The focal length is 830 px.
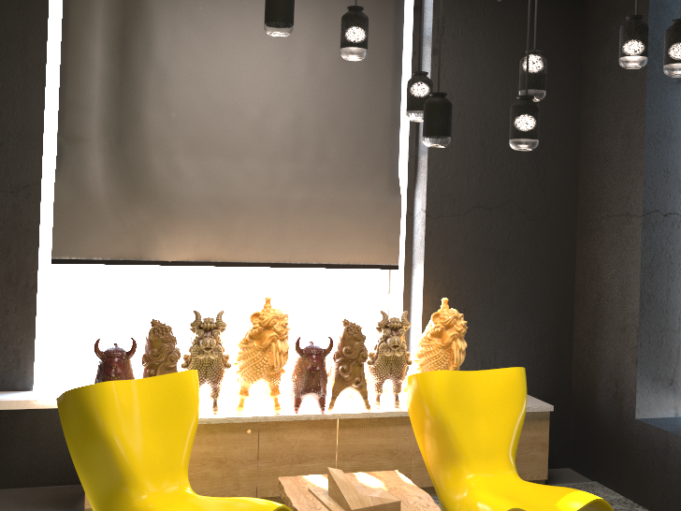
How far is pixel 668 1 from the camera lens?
4923 mm

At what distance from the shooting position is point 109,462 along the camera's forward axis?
3601mm

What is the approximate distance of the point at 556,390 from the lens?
18.5 feet

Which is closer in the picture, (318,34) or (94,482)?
(94,482)

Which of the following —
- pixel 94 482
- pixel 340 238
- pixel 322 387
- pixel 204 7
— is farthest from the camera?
pixel 340 238

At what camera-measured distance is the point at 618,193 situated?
517 cm

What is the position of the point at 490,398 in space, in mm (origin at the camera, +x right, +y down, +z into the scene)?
(771, 729, 4309)

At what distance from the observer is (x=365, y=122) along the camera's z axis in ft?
17.6

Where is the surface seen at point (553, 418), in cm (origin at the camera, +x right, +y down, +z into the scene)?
(143, 109, 564)

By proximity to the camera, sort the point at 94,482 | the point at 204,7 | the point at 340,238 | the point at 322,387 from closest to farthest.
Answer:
the point at 94,482, the point at 322,387, the point at 204,7, the point at 340,238

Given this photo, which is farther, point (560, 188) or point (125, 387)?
point (560, 188)

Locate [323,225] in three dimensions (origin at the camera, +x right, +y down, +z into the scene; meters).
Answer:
(-0.11, -0.20, 5.31)

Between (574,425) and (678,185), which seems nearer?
(678,185)

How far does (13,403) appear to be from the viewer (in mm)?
4655

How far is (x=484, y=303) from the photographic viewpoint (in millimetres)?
5438

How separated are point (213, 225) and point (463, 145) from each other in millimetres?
1680

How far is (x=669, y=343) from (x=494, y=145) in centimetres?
162

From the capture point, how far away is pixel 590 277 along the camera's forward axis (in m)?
5.46

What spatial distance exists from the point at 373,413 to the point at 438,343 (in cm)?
55

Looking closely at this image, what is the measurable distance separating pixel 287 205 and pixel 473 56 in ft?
5.08

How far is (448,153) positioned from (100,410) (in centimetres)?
277

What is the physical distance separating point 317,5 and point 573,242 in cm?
233

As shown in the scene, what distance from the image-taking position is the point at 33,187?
4.79 m
